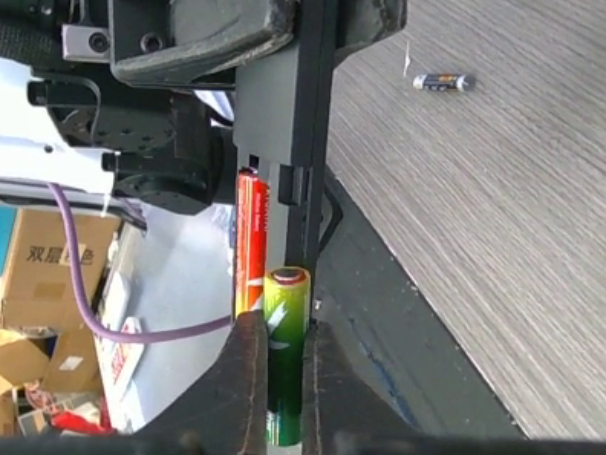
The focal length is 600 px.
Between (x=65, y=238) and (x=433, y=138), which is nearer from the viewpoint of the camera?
(x=433, y=138)

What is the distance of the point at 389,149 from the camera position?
0.404 metres

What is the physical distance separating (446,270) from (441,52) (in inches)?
5.22

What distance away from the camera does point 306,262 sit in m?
0.137

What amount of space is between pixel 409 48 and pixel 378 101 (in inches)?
1.63

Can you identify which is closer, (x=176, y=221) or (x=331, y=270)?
(x=331, y=270)

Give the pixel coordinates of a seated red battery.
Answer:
(253,233)

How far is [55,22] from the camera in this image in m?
0.247

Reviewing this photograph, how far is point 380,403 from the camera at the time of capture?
89 millimetres

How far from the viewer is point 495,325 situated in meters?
0.317

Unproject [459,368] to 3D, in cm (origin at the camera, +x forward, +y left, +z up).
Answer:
(33.3, -8.8, -7.9)

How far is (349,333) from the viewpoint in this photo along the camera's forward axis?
41.4 centimetres

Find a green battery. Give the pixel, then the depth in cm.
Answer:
[286, 308], 13.1 cm

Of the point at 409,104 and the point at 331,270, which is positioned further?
the point at 331,270

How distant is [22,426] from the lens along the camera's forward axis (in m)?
2.997

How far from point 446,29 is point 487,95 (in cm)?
5.8

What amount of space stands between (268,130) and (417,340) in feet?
0.832

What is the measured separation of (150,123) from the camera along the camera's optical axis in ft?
1.020

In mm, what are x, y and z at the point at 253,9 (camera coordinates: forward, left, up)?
(117, 10, 42)
